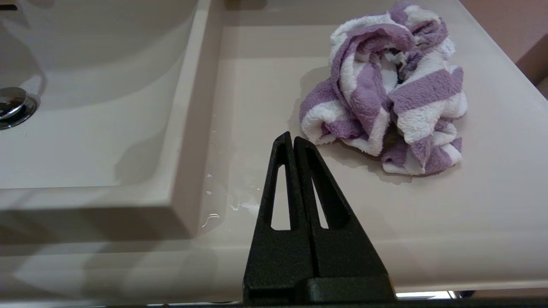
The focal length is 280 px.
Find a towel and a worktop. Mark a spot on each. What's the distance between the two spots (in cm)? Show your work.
Towel: at (385, 98), depth ≈ 23.1 cm
Worktop: at (492, 180), depth ≈ 23.5 cm
Difference across the image ≈ 11.8 cm
Depth difference = 23.5 − 23.1 = 0.4 cm
Distance = √(difference across the image² + depth difference²) = √(11.8² + 0.4²) = 11.8 cm
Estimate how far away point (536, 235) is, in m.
0.21
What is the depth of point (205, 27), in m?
0.30
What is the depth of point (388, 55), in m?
0.25
